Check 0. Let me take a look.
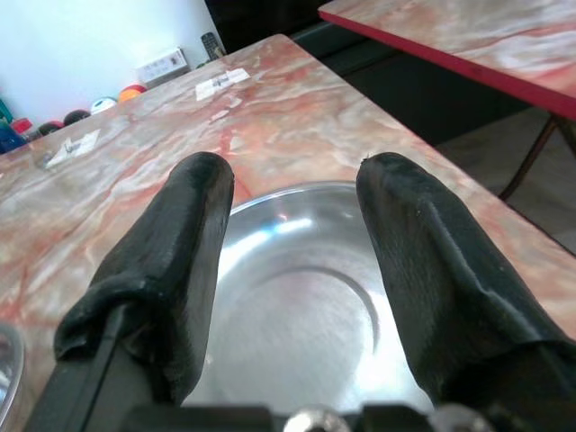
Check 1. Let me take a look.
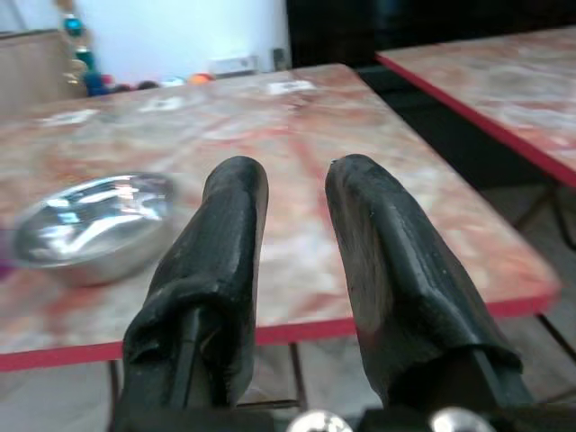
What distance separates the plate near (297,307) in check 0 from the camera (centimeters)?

About 21.6 centimetres from the camera.

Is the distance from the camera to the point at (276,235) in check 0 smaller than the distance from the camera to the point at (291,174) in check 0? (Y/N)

Y

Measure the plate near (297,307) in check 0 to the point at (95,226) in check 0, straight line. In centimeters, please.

Somewhere around 27.9 centimetres.

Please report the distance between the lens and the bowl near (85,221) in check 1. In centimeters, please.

Around 35.2 centimetres.

